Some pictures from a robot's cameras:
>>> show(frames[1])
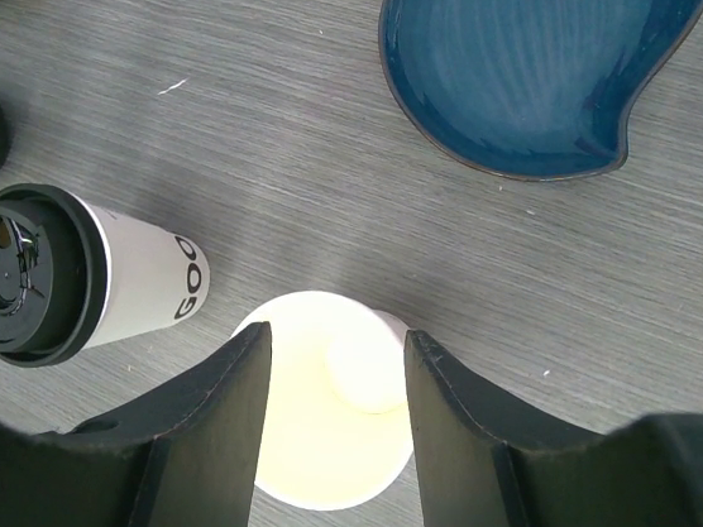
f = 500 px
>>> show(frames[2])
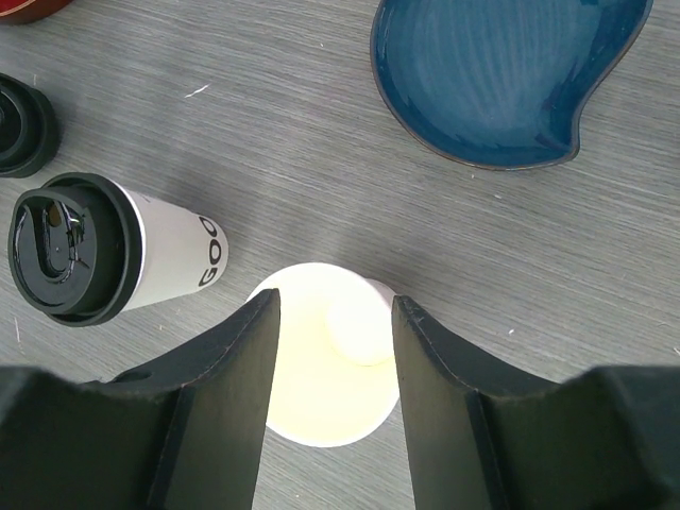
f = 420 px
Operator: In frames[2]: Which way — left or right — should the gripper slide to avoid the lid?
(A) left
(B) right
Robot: B
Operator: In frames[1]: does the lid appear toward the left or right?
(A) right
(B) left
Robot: B
